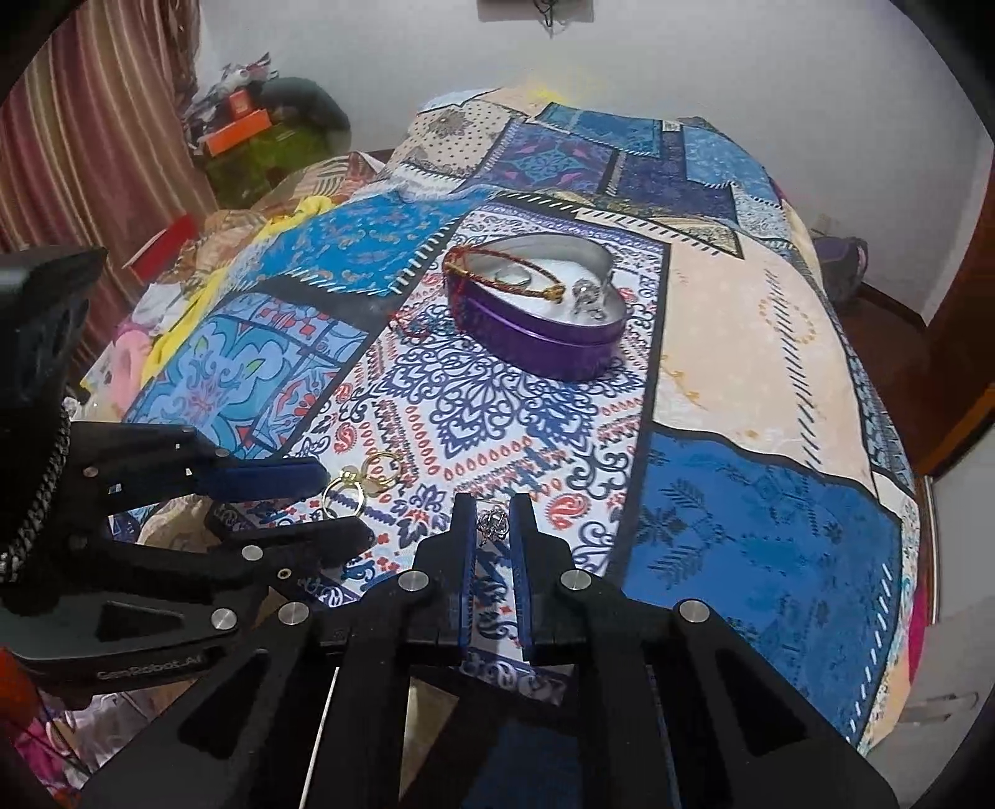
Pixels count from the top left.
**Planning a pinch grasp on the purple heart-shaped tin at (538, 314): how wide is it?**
9.2 centimetres.

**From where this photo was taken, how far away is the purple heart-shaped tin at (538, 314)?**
17.1 centimetres.

